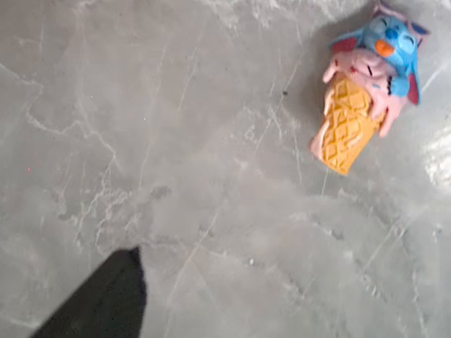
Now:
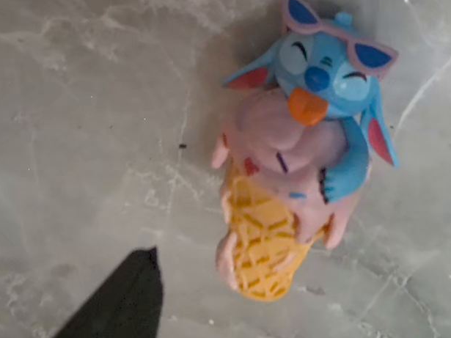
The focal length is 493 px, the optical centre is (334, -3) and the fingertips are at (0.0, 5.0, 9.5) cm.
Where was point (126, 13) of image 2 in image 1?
out of view
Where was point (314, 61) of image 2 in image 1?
[390, 26]
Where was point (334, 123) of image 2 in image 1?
[392, 69]
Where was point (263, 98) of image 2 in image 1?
[356, 50]
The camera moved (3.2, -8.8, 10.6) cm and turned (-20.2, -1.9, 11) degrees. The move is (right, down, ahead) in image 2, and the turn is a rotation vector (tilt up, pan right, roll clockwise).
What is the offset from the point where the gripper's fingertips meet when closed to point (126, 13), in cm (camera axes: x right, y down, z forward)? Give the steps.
In image 1: out of view, so can't triangulate
Estimated depth ≈ 13.9 cm
Right of the camera = (x − centre x) × depth / focal length = (126 − 334) × 13.9 / 493 = -5.9 cm
Down from the camera = (y − centre y) × depth / focal length = (13 − (-3)) × 13.9 / 493 = 0.5 cm
From the fingertips = (right, down, depth) − fingertips = (-5.9, 0.5, 13.9) − (0.0, 5.0, 9.5) = (-5.9, -4.5, 4.4) cm
Is that point where the fingertips would close? no
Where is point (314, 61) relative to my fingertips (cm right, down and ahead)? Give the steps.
In image 1: (390, 26)
Lens distortion: small
With the camera's turn undone = (390, 26) rotated by (20.2, 1.9, -11) degrees = (397, -165)
Parallax in y = -165 − 61 = -226 px
Pixels from centre = -165 − (-3) = -162 px
Depth = (focal length × move down − pixels from centre × move ahead) / parallax = (493 × (-8.8) − (-162) × 10.6) / (-226) = (-4338.4 − (-1717.2)) / (-226) = -2621.2 / (-226) = 11.6 cm
Right of the camera = (x − centre x) × depth / focal length = (314 − 334) × 11.6 / 493 = -0.5 cm
Down from the camera = (y − centre y) × depth / focal length = (61 − (-3)) × 11.6 / 493 = 1.5 cm
From the fingertips = (right, down, depth) − fingertips = (-0.5, 1.5, 11.6) − (0.0, 5.0, 9.5) = (-0.5, -3.5, 2.1) cm
Is that point where the fingertips would close? no
